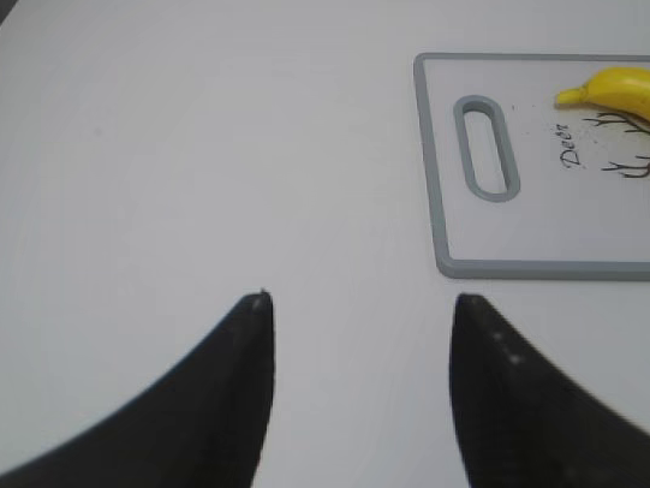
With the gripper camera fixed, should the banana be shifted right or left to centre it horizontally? Left
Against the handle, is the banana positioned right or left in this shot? Right
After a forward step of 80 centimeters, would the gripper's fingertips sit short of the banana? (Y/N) N
